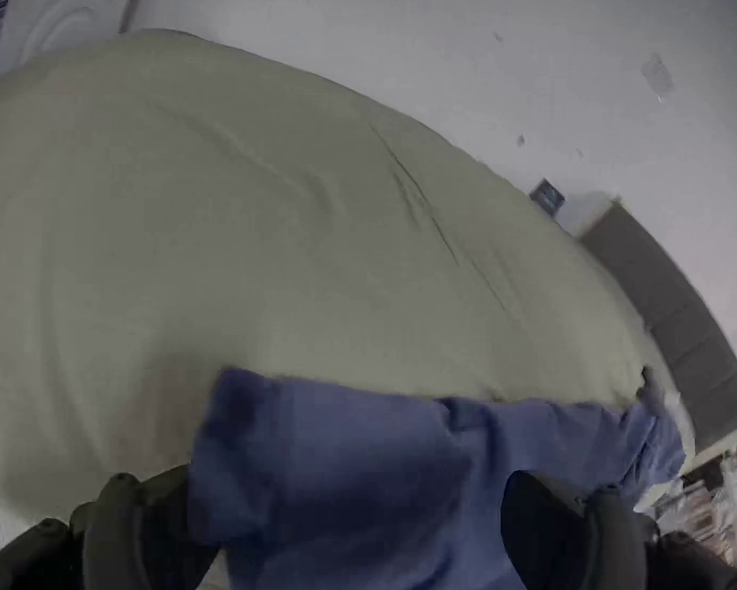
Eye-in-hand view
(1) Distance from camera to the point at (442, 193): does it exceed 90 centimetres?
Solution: no
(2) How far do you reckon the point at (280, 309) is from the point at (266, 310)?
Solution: 0.8 centimetres
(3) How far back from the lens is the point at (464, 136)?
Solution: 105.5 centimetres
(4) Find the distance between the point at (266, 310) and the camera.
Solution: 15.4 centimetres
